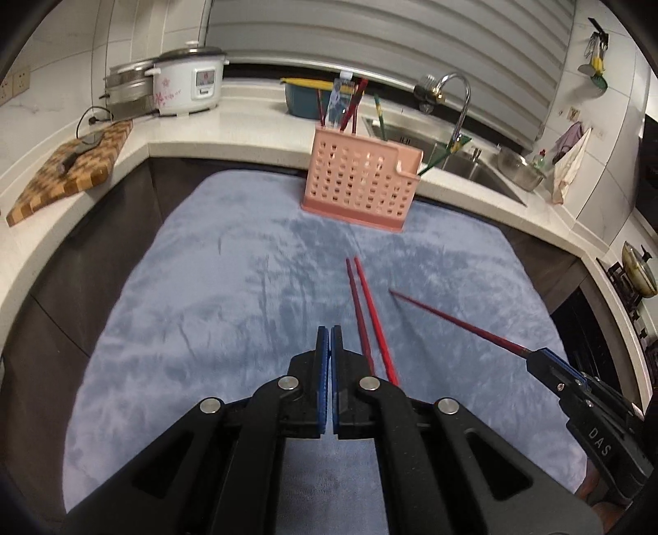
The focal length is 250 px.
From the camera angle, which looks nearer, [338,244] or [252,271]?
[252,271]

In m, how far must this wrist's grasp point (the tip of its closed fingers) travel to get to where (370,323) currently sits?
0.166

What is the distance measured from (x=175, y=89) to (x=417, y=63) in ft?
3.029

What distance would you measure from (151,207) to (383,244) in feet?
1.981

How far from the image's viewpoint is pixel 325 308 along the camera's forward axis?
0.956ft

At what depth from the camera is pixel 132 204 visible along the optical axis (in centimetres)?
45.6

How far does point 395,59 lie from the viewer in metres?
0.756

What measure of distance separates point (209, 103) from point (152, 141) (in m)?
0.293

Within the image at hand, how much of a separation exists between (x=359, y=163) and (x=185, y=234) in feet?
0.938

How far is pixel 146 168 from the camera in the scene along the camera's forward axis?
47.9 centimetres

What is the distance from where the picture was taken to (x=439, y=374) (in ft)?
0.816

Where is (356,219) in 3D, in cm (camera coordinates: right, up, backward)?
(4.7, 8.2, -43.1)

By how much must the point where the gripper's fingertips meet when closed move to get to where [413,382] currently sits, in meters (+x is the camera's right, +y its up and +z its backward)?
(0.089, -0.087, -0.109)

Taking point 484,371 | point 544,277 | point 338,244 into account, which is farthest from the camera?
point 544,277

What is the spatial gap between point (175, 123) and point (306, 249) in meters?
0.590

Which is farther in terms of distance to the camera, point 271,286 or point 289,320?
point 271,286

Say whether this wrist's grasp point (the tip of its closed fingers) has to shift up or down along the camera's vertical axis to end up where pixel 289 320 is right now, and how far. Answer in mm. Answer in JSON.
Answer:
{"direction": "down", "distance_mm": 23}

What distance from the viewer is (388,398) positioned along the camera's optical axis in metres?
0.073

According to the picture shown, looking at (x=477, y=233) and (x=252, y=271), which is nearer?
(x=252, y=271)

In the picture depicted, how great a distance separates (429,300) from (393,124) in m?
0.895

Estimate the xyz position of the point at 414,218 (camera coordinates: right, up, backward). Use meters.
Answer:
(0.167, 0.096, -0.473)

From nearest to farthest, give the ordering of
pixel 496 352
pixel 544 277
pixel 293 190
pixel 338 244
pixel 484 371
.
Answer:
1. pixel 484 371
2. pixel 496 352
3. pixel 338 244
4. pixel 293 190
5. pixel 544 277

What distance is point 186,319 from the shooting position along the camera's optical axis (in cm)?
24.1

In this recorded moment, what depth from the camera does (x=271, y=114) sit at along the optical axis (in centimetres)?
68.0

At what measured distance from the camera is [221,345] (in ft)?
0.754

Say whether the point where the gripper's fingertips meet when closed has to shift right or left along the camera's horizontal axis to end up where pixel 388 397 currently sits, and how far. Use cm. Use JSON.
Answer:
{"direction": "right", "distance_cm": 2.0}

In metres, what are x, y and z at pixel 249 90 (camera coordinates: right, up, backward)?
(-0.331, 0.736, -0.827)
